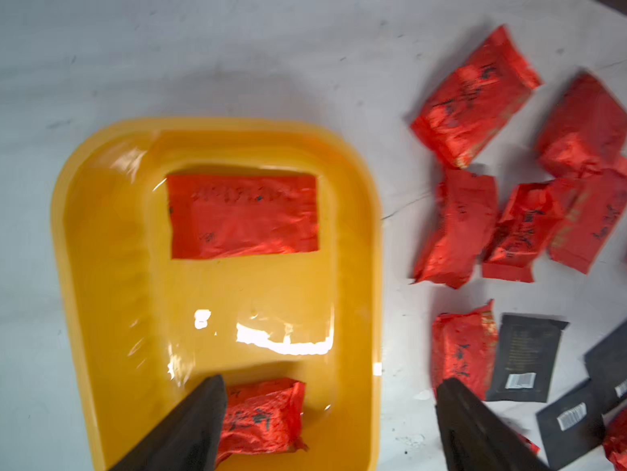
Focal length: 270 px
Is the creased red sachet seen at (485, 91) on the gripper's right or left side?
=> Right.
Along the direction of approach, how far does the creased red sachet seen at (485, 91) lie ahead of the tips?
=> 6.4 inches.
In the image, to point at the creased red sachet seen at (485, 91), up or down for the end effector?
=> Up.
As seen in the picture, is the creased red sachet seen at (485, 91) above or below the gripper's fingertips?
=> Above.
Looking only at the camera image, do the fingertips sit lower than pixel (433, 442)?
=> No.
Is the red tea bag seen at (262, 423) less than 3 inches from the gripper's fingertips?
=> No.
